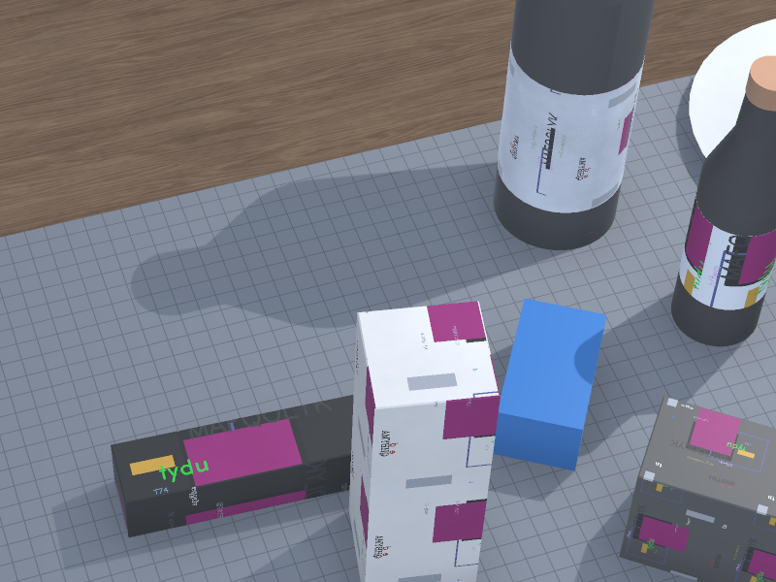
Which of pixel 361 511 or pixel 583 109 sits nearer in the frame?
pixel 361 511

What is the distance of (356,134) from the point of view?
269.2 centimetres

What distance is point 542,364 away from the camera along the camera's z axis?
1.36m

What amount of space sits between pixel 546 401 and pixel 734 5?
1.64 metres

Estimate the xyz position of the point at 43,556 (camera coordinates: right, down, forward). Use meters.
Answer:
(-0.213, 0.164, 1.310)

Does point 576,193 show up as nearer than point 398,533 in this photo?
No

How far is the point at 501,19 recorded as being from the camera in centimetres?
283.3

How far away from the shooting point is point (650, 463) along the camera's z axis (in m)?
1.26

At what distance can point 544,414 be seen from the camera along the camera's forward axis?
4.380 ft

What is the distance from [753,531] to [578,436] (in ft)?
0.44

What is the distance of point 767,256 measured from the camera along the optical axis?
1368 millimetres

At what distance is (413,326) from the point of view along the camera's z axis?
1.18 meters

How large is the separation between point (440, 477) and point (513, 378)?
0.543 feet

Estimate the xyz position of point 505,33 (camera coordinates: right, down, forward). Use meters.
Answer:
(0.157, -0.343, 2.817)

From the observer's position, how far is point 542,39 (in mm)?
1337

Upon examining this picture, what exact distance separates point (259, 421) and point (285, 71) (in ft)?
4.84

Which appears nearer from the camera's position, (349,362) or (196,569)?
(196,569)
